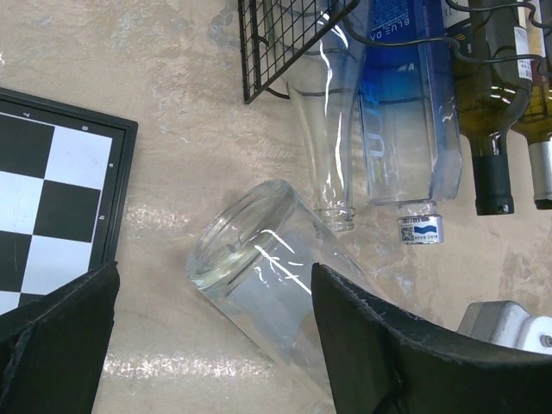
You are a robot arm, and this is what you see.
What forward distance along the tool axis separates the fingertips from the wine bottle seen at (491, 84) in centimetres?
22 cm
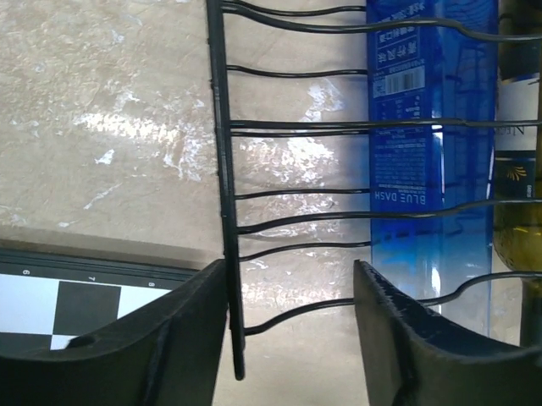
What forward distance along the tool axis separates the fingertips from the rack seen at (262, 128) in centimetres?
11 cm
